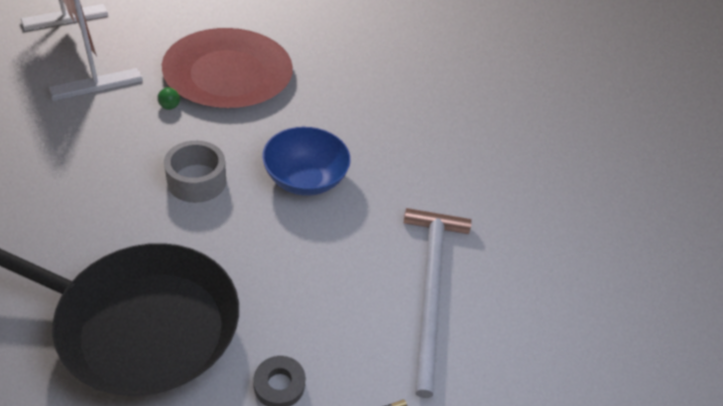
**Camera distance of the bowl at (x=305, y=159)?**
1.199 m

**The point at (x=158, y=357) vs the point at (x=191, y=145), which is nearer the lens?**
the point at (x=158, y=357)

**Has the pan at (x=134, y=314) got more than 0.5 m of space between it and the camera?**
yes

**Can you tell how far the plate at (x=227, y=67) is from the camera?**
1.345 m

**What is the depth value of the point at (x=62, y=113)?**
1.218 m

**What's the spatial distance between the point at (x=158, y=357) and the pan at (x=134, y=314)?**
0.080 m

**Find the depth of the point at (x=427, y=316).**
0.986 m

**How far into the scene is the point at (x=1, y=364), counting from the camera?**
0.897 m

